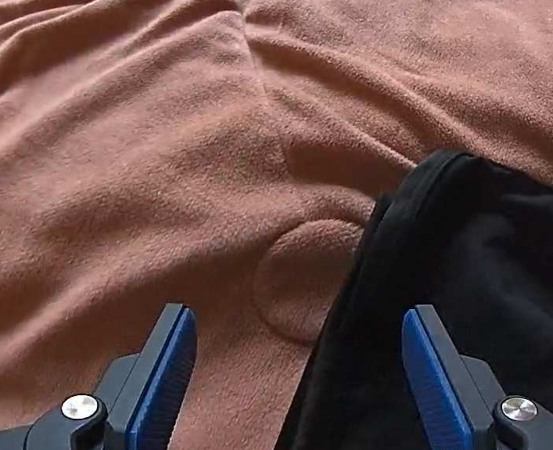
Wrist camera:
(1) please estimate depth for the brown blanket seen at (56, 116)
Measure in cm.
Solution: The camera is 22.8 cm from the brown blanket seen at (56, 116).
